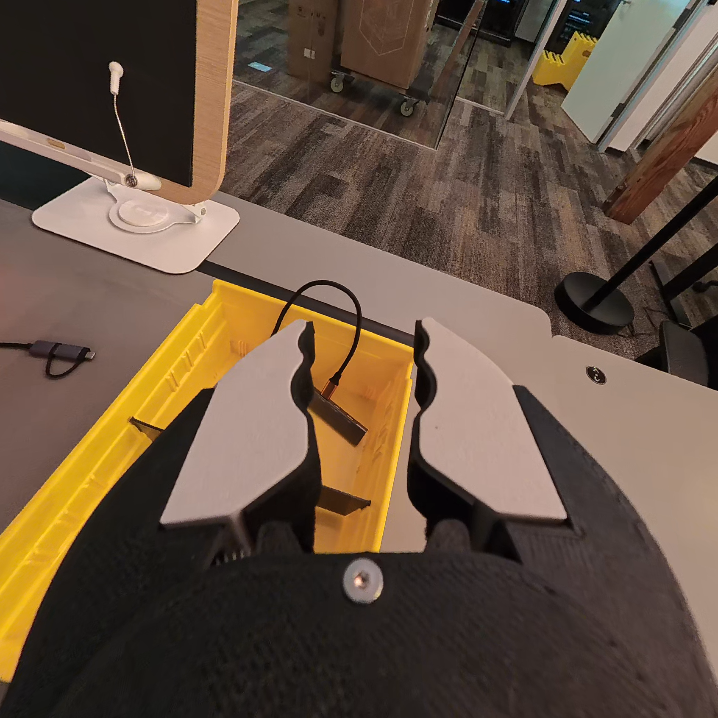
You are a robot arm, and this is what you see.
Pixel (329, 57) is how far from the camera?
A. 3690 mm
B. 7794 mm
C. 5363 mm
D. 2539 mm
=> D.
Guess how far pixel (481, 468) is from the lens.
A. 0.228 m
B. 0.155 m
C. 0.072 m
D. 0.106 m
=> C.
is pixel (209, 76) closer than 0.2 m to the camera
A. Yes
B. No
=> B.
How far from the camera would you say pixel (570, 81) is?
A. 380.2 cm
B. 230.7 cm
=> A.
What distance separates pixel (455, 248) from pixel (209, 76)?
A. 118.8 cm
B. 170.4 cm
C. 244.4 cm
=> B.
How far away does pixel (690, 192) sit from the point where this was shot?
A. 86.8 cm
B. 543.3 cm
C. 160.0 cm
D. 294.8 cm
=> D.
